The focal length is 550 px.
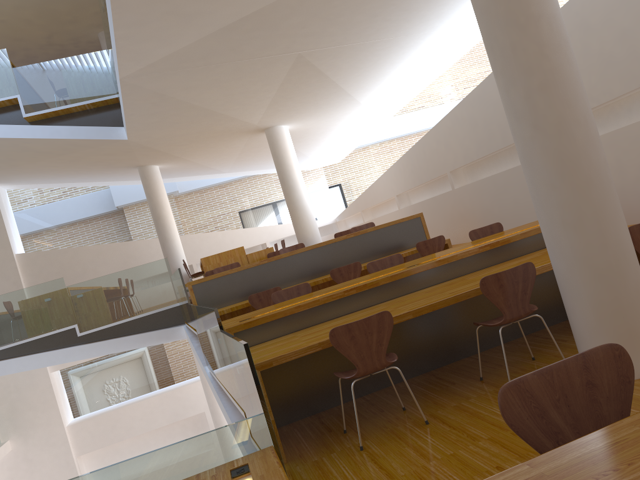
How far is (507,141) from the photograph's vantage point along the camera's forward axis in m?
6.43

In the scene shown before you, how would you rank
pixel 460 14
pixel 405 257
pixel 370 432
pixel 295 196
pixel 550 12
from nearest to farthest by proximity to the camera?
1. pixel 550 12
2. pixel 370 432
3. pixel 460 14
4. pixel 405 257
5. pixel 295 196

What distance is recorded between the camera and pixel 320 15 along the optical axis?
18.3 ft

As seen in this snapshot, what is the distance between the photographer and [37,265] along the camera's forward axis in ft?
42.0

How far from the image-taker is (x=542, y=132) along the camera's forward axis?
9.74 feet

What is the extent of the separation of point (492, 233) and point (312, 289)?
2356 mm

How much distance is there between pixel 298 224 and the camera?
9.91 m

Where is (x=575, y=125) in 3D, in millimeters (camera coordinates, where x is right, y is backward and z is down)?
(1349, -2921, -601)

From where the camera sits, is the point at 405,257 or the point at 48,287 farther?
the point at 48,287

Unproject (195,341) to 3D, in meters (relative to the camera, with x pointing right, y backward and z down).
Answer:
(-1.79, -7.95, 1.46)

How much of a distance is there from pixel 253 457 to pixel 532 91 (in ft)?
7.86

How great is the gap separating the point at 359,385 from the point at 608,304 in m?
1.84

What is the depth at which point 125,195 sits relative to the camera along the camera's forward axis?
13553 mm

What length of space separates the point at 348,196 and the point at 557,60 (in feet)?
33.8

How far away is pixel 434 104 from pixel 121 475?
21.9ft

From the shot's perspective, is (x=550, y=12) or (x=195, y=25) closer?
(x=550, y=12)

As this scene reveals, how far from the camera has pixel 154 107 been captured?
7.44 meters

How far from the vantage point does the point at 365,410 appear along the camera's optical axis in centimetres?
373

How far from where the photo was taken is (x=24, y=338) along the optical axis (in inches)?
337

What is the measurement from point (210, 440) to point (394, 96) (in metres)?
7.48

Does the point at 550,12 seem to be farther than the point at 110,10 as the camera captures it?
No

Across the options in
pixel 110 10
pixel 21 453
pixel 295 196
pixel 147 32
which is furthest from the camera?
pixel 21 453

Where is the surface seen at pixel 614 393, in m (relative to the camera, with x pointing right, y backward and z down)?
(0.75, -1.41, 0.39)
